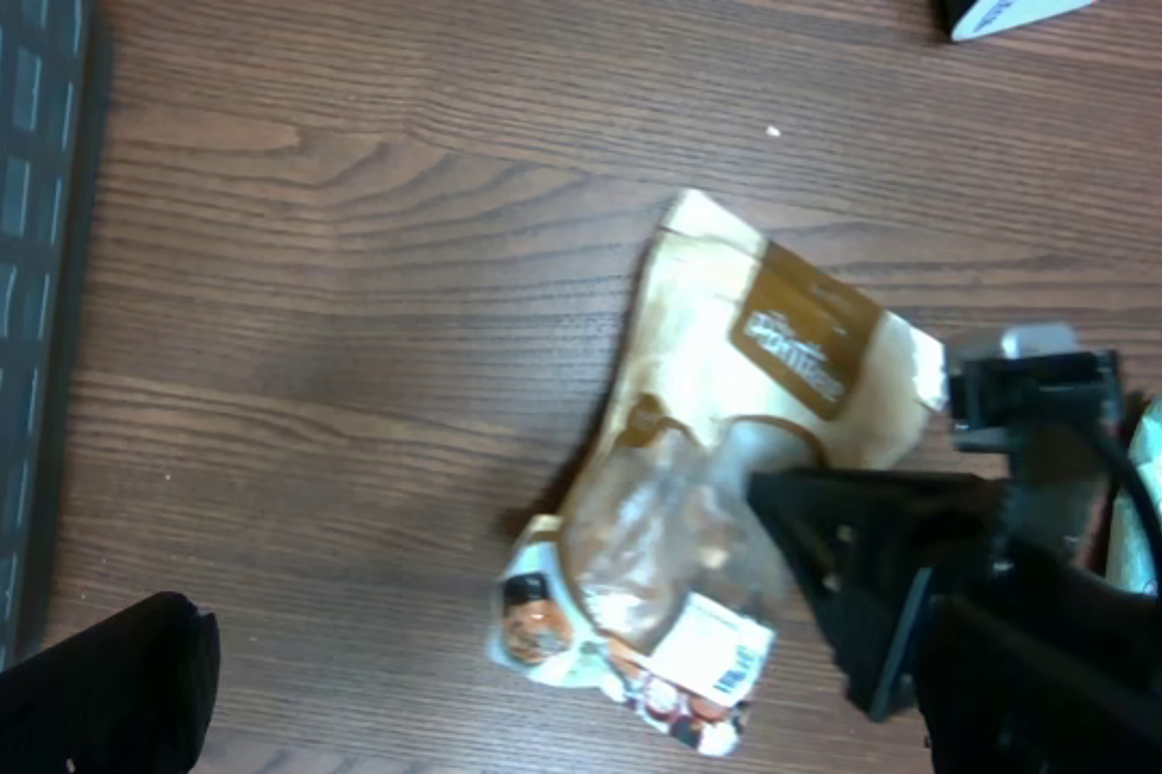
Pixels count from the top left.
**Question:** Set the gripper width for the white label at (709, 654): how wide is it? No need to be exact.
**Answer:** approximately 45 millimetres

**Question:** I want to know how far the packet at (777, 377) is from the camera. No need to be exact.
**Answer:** approximately 331 millimetres

